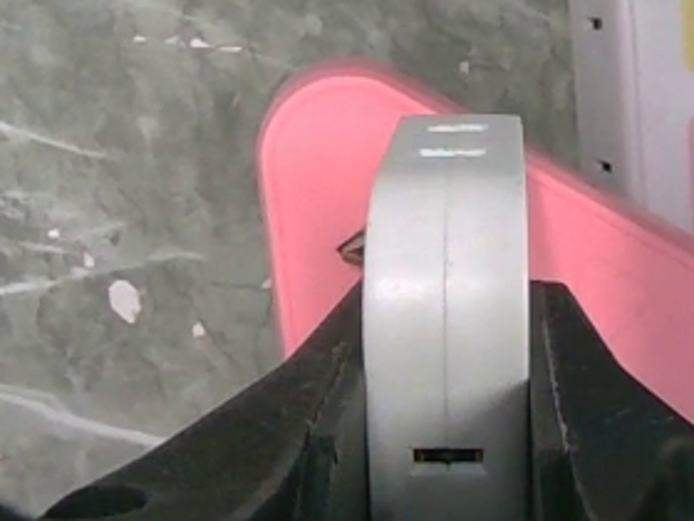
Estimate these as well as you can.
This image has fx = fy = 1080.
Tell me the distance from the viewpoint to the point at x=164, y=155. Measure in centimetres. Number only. 21.5
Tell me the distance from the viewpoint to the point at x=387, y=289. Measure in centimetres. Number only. 10.6
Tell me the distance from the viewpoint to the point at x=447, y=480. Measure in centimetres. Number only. 10.9
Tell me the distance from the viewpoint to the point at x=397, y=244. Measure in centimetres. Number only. 10.7
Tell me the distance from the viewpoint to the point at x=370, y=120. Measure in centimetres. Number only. 16.9
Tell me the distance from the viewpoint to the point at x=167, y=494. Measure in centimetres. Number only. 8.1
